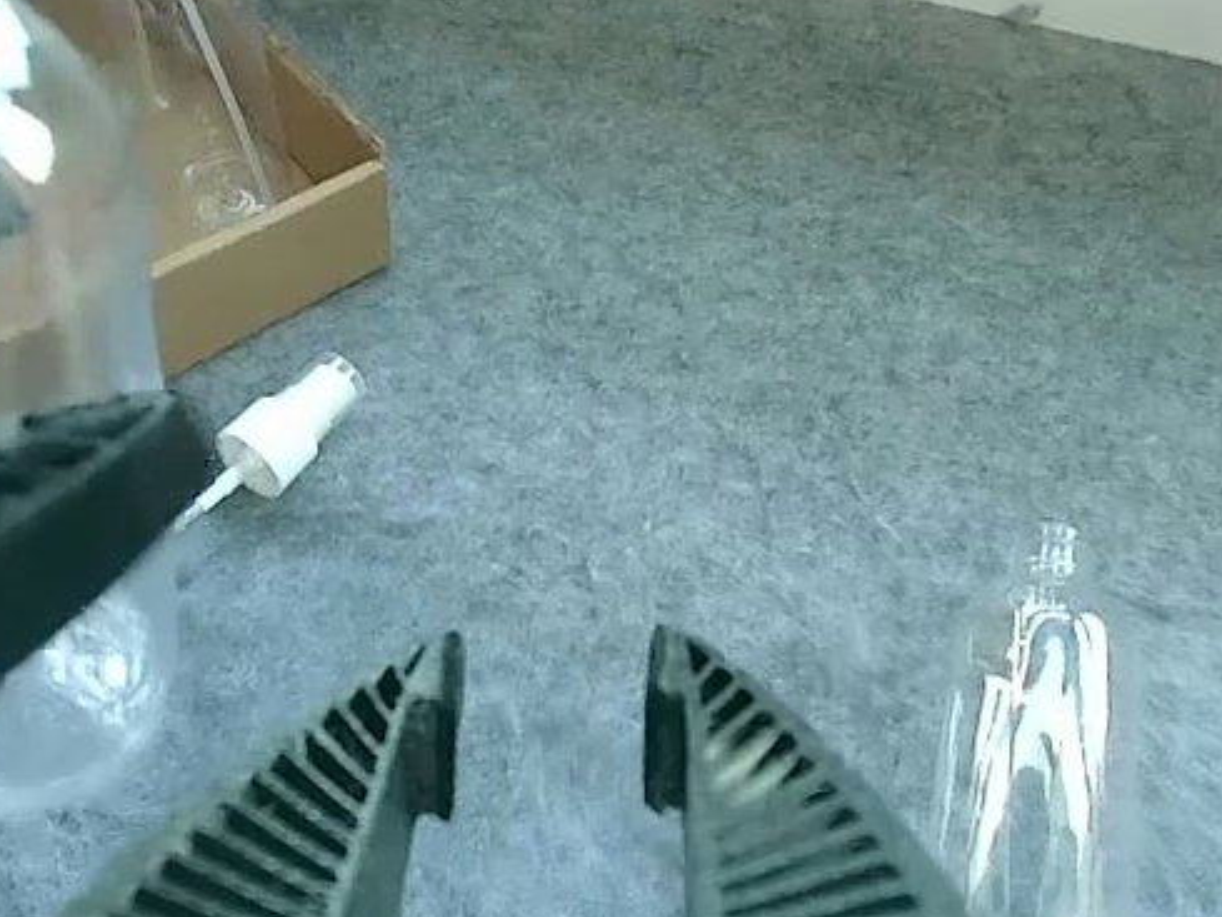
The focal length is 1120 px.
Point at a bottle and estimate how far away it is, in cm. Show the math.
Pixel: (1033, 768)
Edge pixels: (938, 783), (1133, 786)
Apparent size = √((1133 - 938)² + (786 - 783)²) = 195 px
Real size ≈ 4.6 cm
Distance from the camera = focal length · real size / apparent size = 1120 · 4.6 / 195 = 26.4 cm
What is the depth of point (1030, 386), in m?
0.34
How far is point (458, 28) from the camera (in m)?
0.42
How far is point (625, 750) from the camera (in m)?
0.27
